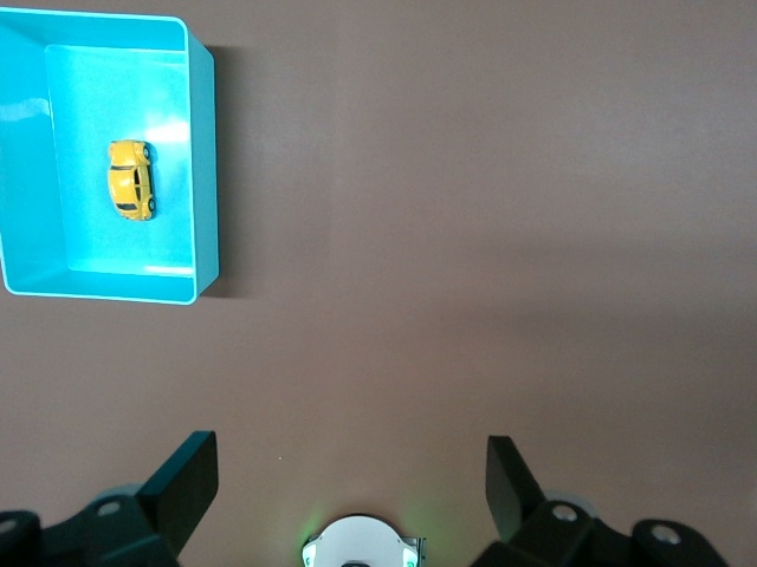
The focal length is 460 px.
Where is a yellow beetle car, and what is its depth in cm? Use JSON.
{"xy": [130, 183], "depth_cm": 59.0}
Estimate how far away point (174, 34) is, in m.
0.537
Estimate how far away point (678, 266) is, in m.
0.639
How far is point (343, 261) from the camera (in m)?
0.645
